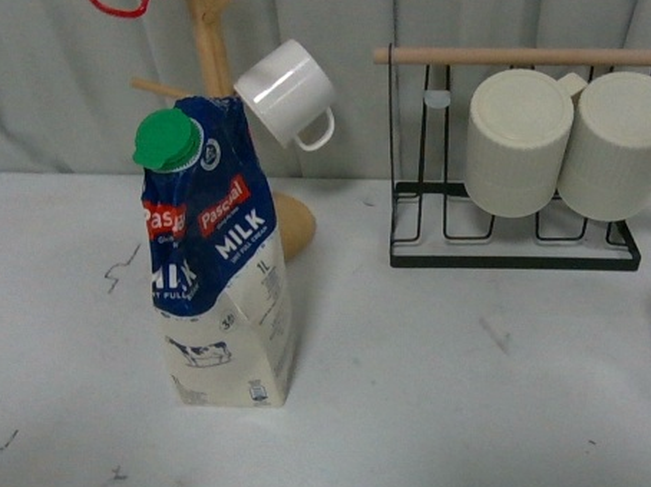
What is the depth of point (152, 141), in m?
0.285
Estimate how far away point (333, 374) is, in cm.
43.0
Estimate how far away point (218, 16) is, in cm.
41.2
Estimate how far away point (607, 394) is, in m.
0.396
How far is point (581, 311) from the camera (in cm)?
46.1
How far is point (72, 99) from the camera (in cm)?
56.4
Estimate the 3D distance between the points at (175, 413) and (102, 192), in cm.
27.7
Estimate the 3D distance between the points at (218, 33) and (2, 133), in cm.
33.6
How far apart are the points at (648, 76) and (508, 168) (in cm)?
15.2
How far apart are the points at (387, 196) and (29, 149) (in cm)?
40.0
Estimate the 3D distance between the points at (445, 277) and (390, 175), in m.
0.118
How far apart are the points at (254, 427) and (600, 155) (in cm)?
31.5
